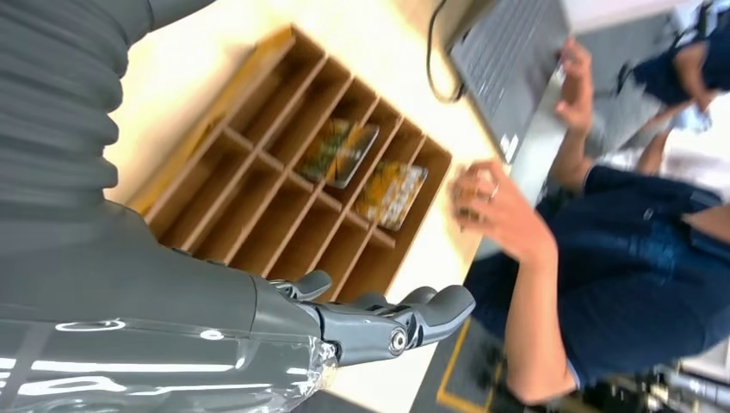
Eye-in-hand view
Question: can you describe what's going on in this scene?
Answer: a dark grey robot arm and hand reach over a pale table with a compartment box holding a couple of colorful packets. a person in a dark blue top sits beside it with a hand near the box and the other by a laptop. part of someone else can be seen in the background.

Question: distance from camera to the person seen at (636, 250)?
Answer: Approx. 61.7 cm

Question: Could you estimate how far the point at (566, 354) is from the camera?
Answer: Approx. 59.8 cm

Question: depth of the point at (583, 268)
Answer: Approx. 66.7 cm

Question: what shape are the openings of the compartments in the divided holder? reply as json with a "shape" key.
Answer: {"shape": "rectangular"}

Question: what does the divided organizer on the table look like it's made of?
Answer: it looks like it's made of wood.

